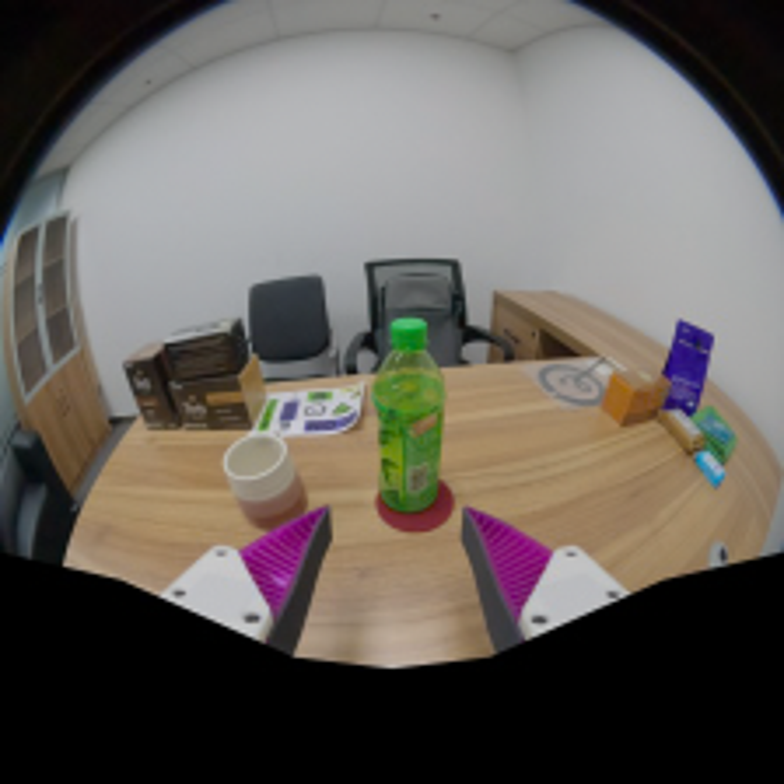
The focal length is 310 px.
Question: Which way would a fan aimed from the bottle at (411, 397) at the white cup push the air, left or right as seen by the camera?
Answer: Left

Question: If the white cup were shoved sideways into the red disc, which side of the white cup would take the hit, right or left, as the camera sees it?
Answer: Right

